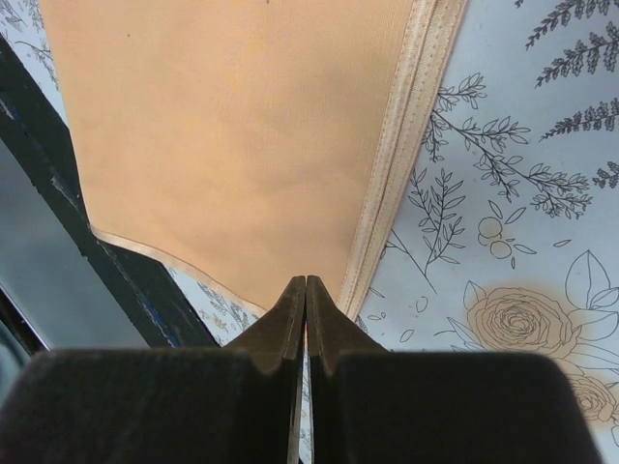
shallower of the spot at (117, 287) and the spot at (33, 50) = the spot at (33, 50)
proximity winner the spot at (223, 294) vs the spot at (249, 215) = the spot at (249, 215)
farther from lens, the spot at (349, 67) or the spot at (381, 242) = the spot at (381, 242)
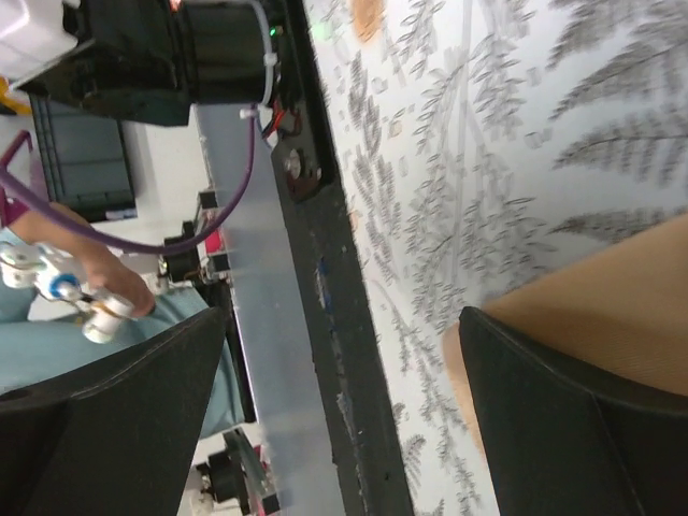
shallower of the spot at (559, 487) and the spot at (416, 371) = the spot at (559, 487)
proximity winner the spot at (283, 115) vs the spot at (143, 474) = the spot at (143, 474)
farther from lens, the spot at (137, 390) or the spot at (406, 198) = the spot at (406, 198)
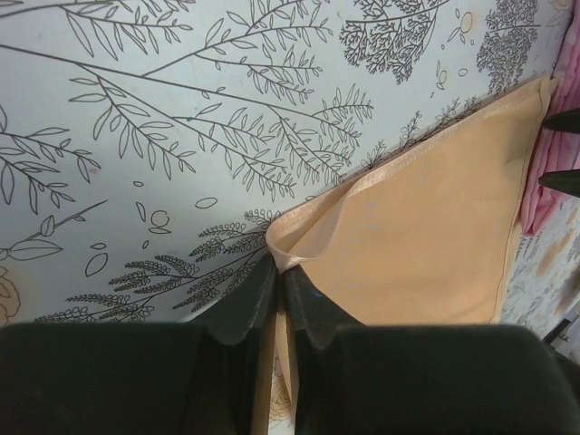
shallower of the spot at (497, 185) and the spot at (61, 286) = the spot at (61, 286)
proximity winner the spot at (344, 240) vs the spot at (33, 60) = the spot at (33, 60)
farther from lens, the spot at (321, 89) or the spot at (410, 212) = the spot at (410, 212)
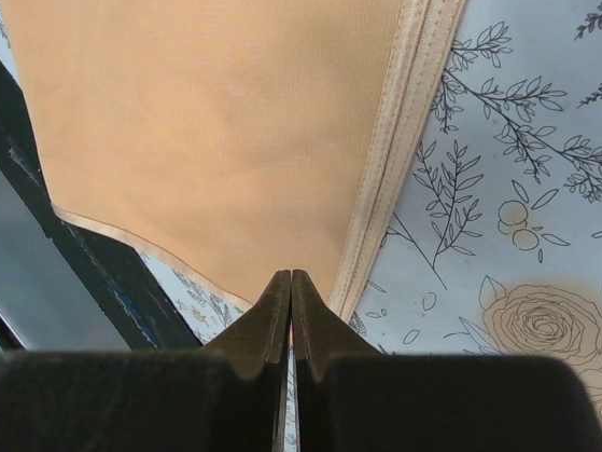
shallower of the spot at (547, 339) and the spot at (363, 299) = the spot at (547, 339)
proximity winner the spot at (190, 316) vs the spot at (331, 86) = the spot at (331, 86)
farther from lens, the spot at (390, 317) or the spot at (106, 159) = the spot at (106, 159)
